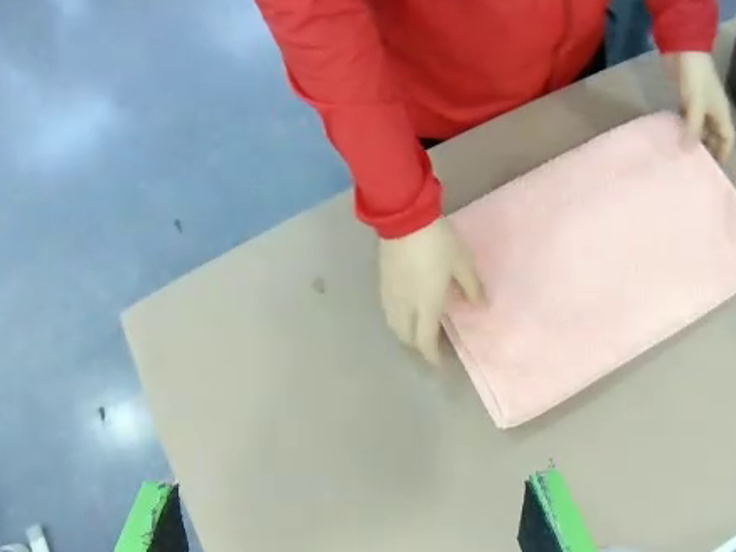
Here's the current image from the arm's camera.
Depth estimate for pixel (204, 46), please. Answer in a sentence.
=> The depth of pixel (204, 46) is 82.9 inches.
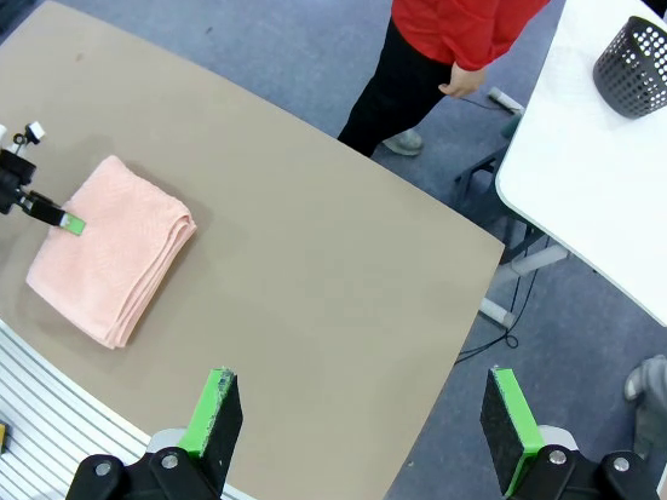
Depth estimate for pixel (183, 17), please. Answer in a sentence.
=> The depth of pixel (183, 17) is 72.0 inches.
